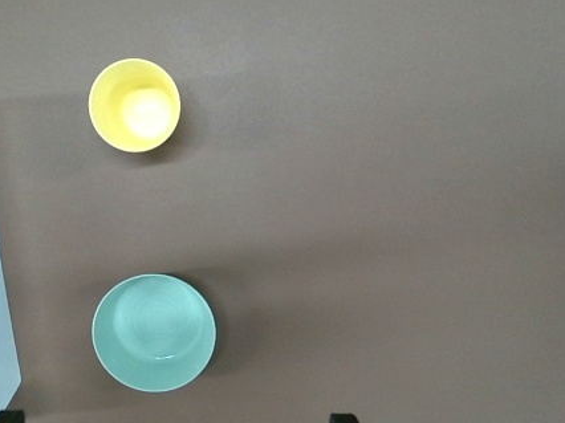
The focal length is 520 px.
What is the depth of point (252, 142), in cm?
50.4
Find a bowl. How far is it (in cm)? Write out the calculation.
Location: (153, 330)
Edge pixels: (92, 333), (216, 333)
Span in the image = 216 - 92 = 124 px
Real span ≈ 12.2 cm
Depth = focal length × real span / span in the image = 520 × 12.2 / 124 = 51.2 cm
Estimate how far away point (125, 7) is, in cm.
48.3
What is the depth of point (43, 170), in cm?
50.9
